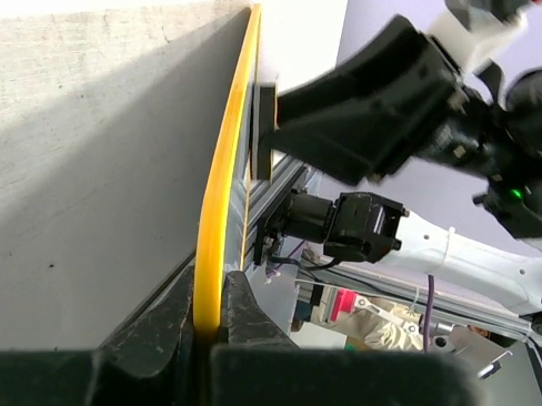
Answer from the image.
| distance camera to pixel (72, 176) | 18.1 cm. |
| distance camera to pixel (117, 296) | 24.0 cm. |
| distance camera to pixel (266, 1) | 35.5 cm. |
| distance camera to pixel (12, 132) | 14.6 cm. |
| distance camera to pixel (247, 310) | 10.2 cm. |
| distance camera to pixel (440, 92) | 27.6 cm. |
